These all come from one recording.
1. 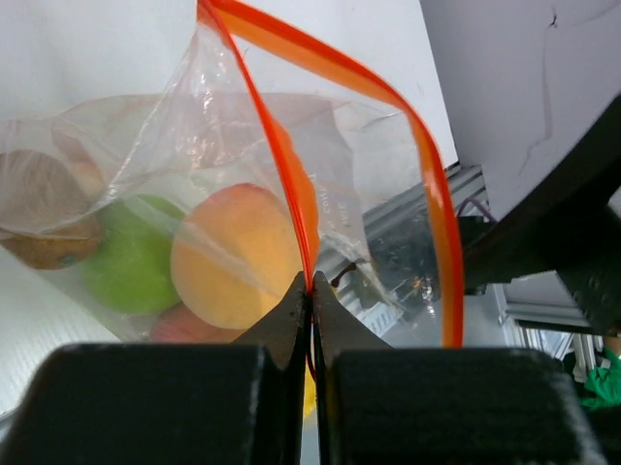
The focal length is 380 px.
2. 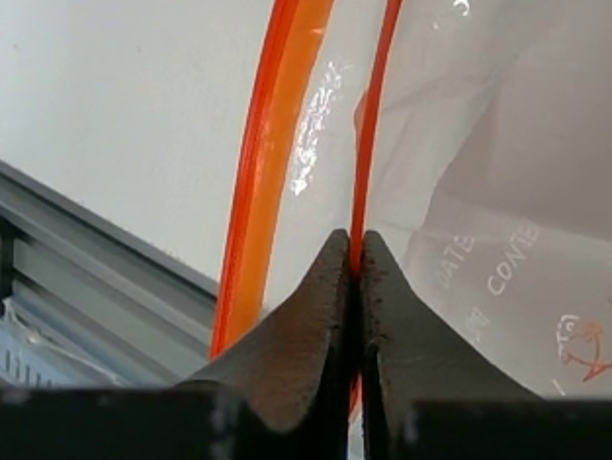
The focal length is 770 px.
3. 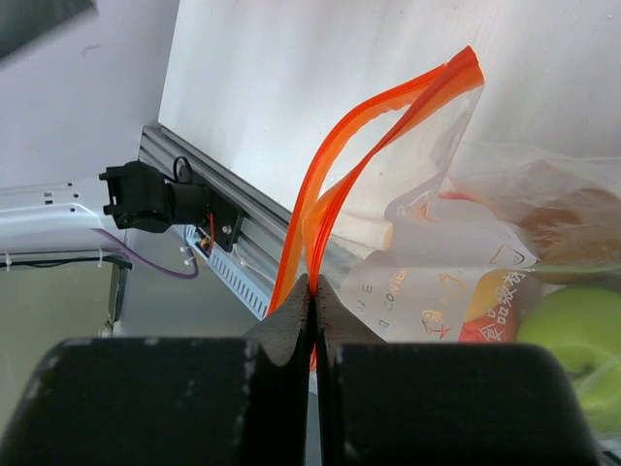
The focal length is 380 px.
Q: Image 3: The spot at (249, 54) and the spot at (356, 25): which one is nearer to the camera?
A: the spot at (356, 25)
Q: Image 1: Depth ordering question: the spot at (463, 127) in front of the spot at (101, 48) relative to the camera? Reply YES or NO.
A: NO
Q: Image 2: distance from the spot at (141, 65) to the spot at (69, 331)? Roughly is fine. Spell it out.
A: twenty centimetres
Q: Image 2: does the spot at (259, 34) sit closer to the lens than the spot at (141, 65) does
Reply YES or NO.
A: YES
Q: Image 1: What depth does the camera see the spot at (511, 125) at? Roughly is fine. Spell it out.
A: sixty-five centimetres
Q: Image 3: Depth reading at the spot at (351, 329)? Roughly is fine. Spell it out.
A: nine centimetres
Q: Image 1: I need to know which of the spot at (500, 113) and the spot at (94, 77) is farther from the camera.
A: the spot at (500, 113)
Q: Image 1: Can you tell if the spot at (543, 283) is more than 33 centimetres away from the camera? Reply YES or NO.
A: YES
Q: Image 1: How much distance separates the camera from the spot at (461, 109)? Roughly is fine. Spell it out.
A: sixty-nine centimetres
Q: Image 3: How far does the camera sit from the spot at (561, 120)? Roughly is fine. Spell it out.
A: twenty-eight centimetres
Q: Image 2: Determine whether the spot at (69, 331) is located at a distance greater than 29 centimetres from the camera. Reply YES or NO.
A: YES
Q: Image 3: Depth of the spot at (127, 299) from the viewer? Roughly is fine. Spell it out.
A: ninety-nine centimetres
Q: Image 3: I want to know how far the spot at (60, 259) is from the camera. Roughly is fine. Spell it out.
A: eighty-nine centimetres
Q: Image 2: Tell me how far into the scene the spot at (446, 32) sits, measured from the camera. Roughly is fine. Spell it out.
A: twenty-nine centimetres
